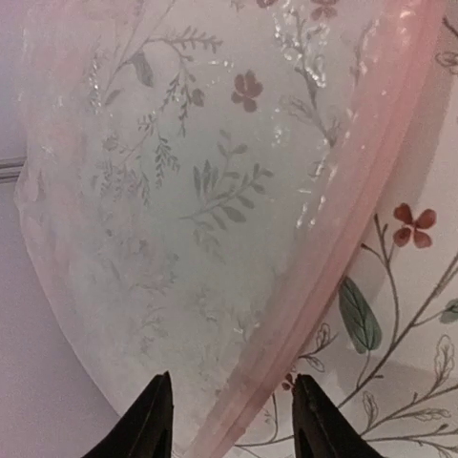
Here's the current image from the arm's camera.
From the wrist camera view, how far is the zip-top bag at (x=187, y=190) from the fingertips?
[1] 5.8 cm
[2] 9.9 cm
[2]

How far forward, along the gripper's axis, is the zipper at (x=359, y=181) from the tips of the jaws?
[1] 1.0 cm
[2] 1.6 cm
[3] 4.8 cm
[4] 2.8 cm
[4]

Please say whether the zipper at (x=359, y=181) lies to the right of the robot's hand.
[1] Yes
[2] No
[1]

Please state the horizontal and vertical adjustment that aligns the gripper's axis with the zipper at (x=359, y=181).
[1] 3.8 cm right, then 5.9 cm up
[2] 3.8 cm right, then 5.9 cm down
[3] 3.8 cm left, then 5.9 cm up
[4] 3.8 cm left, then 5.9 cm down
[1]

